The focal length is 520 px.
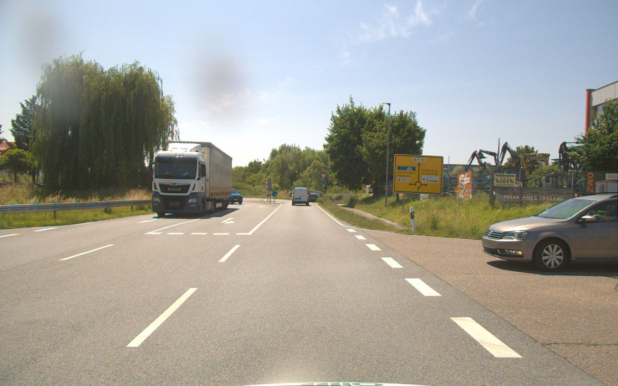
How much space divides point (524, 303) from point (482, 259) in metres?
4.47

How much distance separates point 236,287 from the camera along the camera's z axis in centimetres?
819

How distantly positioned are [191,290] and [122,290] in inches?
39.2

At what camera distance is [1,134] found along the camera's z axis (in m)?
68.5

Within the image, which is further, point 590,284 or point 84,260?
point 84,260

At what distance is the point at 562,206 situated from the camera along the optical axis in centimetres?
1138

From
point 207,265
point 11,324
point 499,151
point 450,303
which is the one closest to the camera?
point 11,324

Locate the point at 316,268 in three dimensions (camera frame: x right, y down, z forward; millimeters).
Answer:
(42, 1456, 10047)

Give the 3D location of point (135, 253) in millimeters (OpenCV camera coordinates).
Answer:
(-4154, 1403, 12064)

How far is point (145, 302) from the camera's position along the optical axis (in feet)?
23.1

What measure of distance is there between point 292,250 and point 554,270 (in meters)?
5.92

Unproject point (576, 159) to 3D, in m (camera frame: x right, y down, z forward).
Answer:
(13.80, -1.51, 27.30)

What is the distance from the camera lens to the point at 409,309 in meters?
6.77

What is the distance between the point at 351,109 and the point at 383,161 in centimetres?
1655

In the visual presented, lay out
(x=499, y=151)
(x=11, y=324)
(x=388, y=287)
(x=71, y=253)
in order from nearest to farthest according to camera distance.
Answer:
1. (x=11, y=324)
2. (x=388, y=287)
3. (x=71, y=253)
4. (x=499, y=151)

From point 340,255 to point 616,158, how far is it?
19938mm

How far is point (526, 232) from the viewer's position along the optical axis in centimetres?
998

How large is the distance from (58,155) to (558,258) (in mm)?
50201

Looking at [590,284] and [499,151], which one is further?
[499,151]

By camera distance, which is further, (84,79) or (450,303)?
(84,79)

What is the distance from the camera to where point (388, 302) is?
704cm

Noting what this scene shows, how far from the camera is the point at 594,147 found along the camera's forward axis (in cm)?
2592

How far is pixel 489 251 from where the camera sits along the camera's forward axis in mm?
10797
